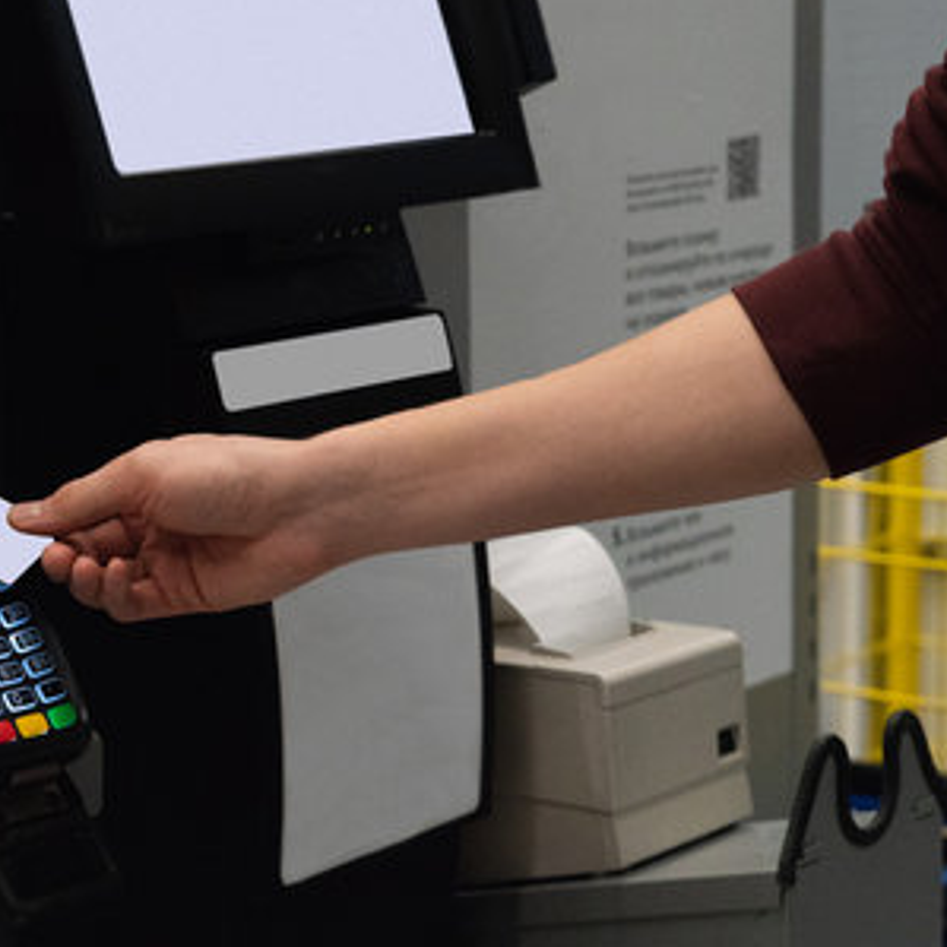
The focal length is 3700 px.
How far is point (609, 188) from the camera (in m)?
2.34
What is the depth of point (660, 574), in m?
2.43
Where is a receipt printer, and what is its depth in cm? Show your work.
Pixel: (609, 752)
Endpoints: (463, 850), (739, 666)
Size in the image = sqrt((739 - 463)^2 + (850 - 666)^2) = 332 px
True size ≈ 17.5 cm
Distance = focal length * true size / size in the image = 3700 * 17.5 / 332 = 195.0 cm
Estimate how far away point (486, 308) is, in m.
2.25
